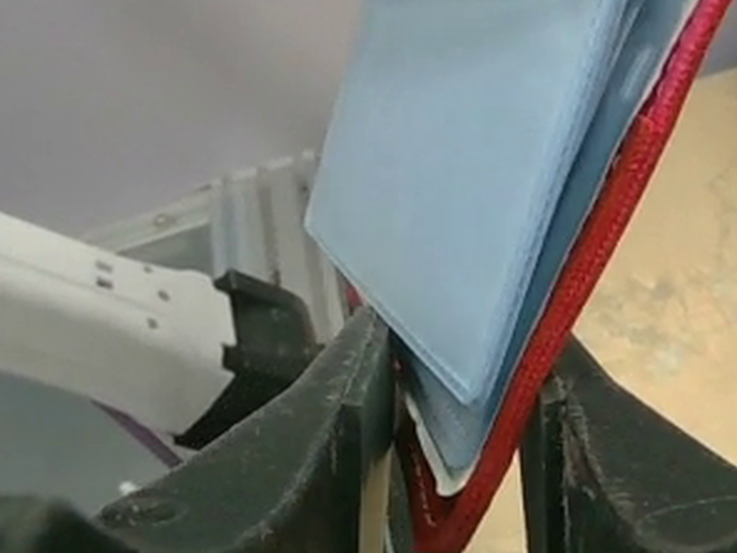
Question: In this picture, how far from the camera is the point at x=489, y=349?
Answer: ~114 millimeters

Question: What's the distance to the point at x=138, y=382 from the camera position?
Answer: ~450 millimeters

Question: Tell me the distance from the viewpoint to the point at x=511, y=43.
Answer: ~115 millimeters

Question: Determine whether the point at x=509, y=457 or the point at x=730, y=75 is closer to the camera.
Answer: The point at x=509, y=457

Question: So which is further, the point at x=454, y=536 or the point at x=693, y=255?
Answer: The point at x=693, y=255

